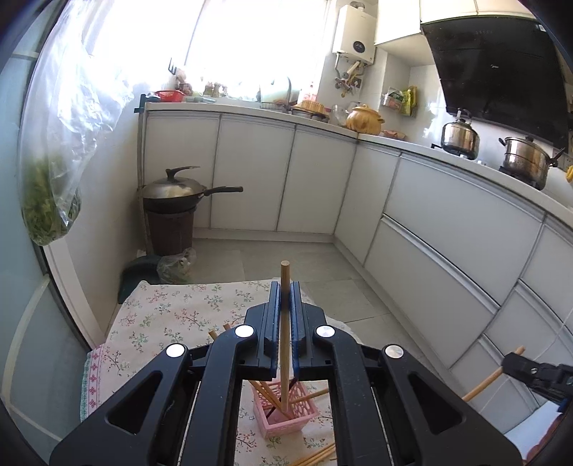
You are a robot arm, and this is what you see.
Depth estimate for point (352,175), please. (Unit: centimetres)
approximately 127.8 cm
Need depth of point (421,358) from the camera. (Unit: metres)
approximately 0.699 m
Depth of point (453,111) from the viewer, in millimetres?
approximately 923 mm
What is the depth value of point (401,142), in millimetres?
approximately 849 mm
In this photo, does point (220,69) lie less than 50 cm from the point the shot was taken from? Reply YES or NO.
NO
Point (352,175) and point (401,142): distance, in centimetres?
approximately 45.1 cm
